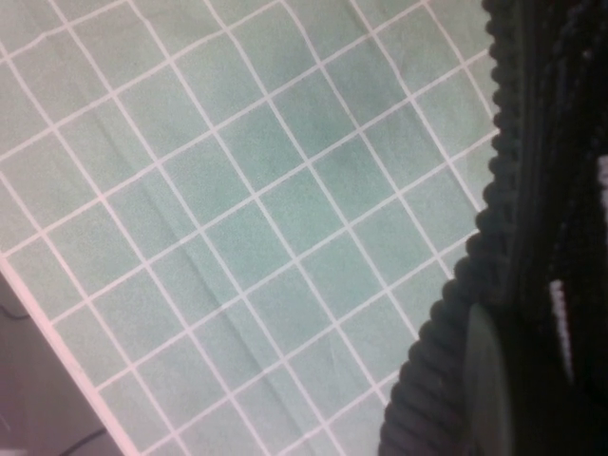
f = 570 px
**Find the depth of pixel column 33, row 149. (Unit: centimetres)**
Pixel column 33, row 149 sits about 35.1 cm away.

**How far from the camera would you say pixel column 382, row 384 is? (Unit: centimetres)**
I'd say 37.6 cm.

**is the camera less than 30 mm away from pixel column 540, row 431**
No.

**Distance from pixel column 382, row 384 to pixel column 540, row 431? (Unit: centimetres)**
Approximately 31.4 cm.

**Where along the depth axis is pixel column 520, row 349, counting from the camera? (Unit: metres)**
That's 0.094 m.

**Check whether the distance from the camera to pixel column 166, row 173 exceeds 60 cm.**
No.

